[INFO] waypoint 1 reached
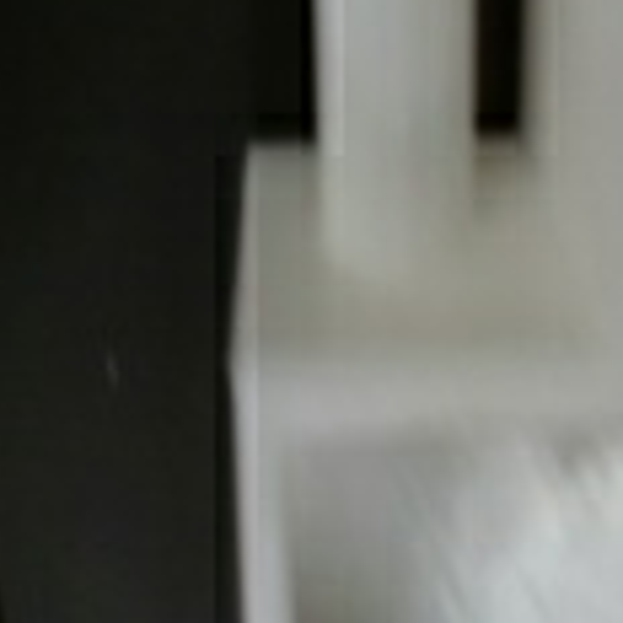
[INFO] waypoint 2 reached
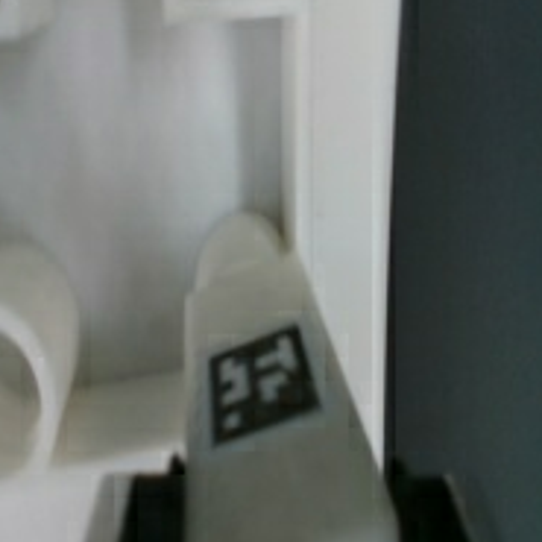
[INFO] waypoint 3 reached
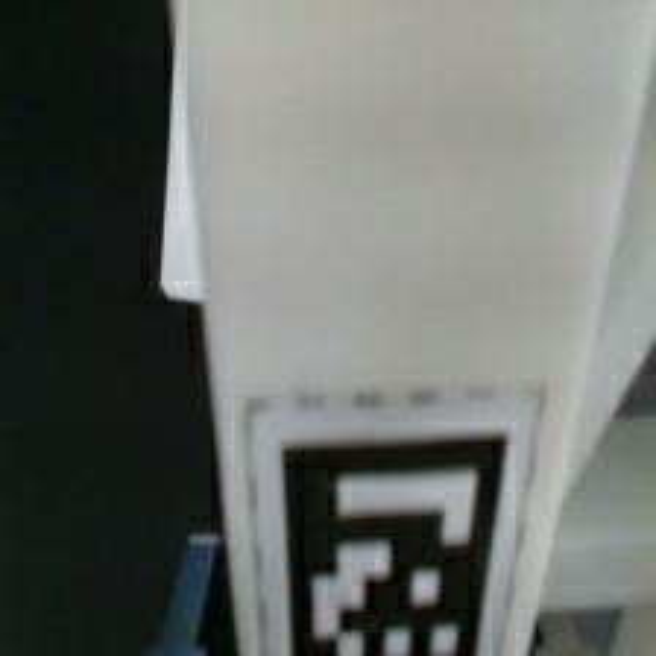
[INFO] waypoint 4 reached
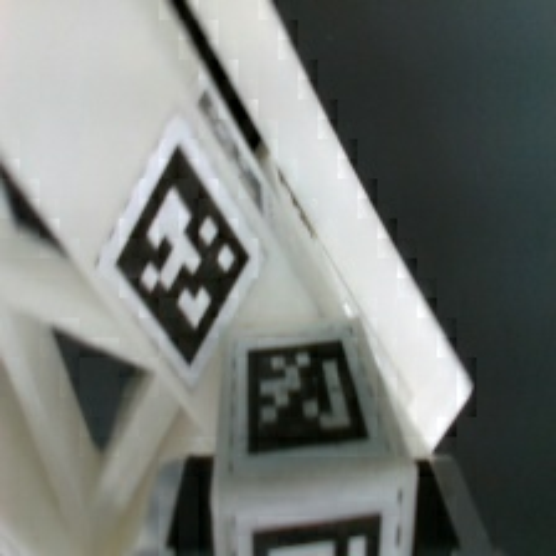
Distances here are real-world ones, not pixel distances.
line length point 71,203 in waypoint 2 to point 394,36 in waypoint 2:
0.098 meters
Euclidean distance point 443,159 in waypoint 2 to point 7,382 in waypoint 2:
0.144 meters
